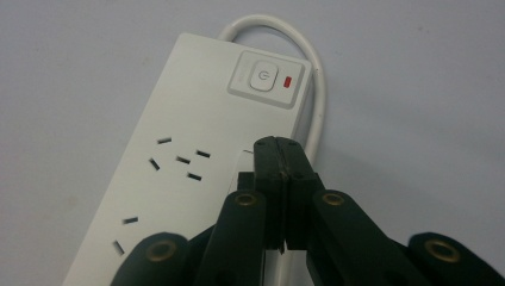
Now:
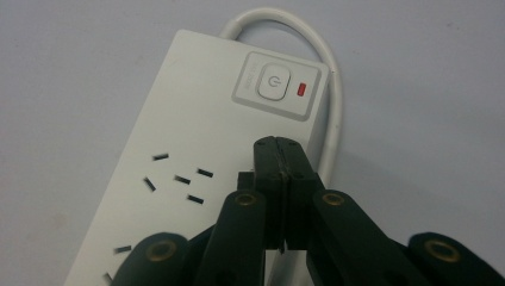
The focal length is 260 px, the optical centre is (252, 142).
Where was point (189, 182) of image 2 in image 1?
[189, 162]
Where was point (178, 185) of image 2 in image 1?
[179, 164]
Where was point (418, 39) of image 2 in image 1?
[393, 41]
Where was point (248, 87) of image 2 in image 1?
[241, 80]
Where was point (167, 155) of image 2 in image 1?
[170, 139]
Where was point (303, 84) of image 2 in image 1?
[288, 77]
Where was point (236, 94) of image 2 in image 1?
[230, 86]
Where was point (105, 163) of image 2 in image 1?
[114, 151]
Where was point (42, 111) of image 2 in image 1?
[58, 106]
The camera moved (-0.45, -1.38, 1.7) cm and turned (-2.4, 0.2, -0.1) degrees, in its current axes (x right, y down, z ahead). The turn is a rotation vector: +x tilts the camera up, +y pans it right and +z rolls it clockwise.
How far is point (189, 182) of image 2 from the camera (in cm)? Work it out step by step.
Match in image 1: (189, 162)
Lens distortion: small
Without the rotation = (189, 162) rotated by (2.4, -0.2, 0.1) degrees = (188, 151)
Shift in y = 151 - 182 = -31 px
Pixels from centre = 151 - 142 = 9 px
Depth = (focal length · move down - pixels from centre · move ahead) / shift = (260 · (-1.38) - 9 · 1.7) / (-31) = (-358.8 - 15.3) / (-31) = -374.1 / (-31) = 12.1 cm
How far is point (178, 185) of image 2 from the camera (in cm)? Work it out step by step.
Match in image 1: (179, 164)
Lens distortion: small
Without the rotation = (179, 164) rotated by (2.4, -0.2, 0.1) degrees = (178, 153)
Shift in y = 153 - 185 = -32 px
Pixels from centre = 153 - 142 = 11 px
Depth = (focal length · move down - pixels from centre · move ahead) / shift = (260 · (-1.38) - 11 · 1.7) / (-32) = (-358.8 - 18.7) / (-32) = -377.5 / (-32) = 11.8 cm
